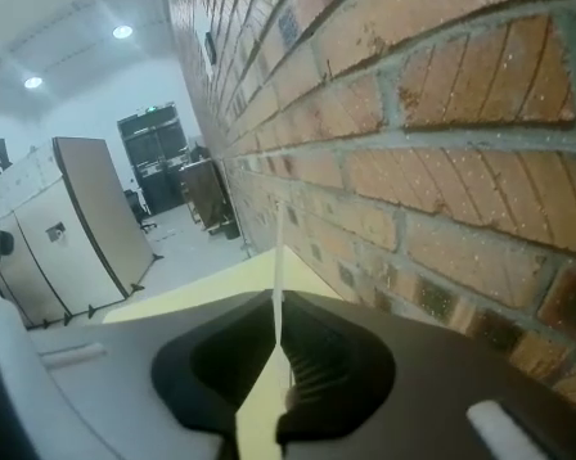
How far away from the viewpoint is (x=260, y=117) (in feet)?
1.18

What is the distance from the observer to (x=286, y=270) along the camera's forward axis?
51.1cm

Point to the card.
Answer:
(278, 239)

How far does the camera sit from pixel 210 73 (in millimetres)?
609

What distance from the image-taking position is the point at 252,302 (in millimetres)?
102

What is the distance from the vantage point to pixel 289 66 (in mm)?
192

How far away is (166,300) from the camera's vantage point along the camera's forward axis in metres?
0.49

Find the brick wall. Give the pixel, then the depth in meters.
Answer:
(449, 130), 0.091 meters

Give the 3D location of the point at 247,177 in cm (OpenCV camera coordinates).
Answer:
(-16.9, -21.4, 77.1)

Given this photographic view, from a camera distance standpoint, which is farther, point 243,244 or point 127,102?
point 127,102

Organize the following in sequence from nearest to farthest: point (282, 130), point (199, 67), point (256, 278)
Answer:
point (282, 130) → point (256, 278) → point (199, 67)

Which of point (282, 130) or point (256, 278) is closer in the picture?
point (282, 130)

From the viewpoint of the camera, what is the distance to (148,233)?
12.033 ft

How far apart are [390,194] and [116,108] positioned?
6.53 m

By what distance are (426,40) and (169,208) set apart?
6312mm

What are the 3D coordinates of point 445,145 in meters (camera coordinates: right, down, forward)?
(0.103, -0.050, 0.099)

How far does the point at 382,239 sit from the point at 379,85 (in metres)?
0.15

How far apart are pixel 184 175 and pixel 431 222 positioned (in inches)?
106.90

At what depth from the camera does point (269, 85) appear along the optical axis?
0.26 m
